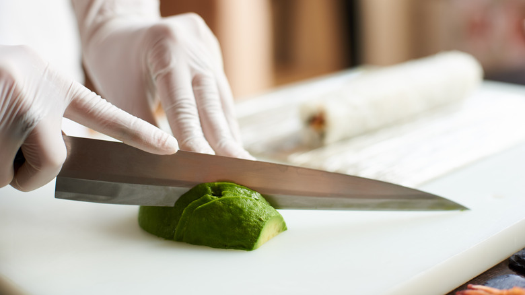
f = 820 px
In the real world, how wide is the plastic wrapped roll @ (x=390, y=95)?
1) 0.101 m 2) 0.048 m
2)

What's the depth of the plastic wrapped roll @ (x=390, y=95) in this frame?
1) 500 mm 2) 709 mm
2)

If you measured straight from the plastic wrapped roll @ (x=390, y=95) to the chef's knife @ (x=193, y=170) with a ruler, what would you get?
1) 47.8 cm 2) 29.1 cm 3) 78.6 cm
2)

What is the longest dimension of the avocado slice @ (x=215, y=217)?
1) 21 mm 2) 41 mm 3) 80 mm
3)

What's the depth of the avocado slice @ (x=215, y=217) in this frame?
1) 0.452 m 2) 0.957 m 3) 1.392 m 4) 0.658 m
1)

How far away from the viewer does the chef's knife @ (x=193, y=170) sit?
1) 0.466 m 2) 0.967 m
1)

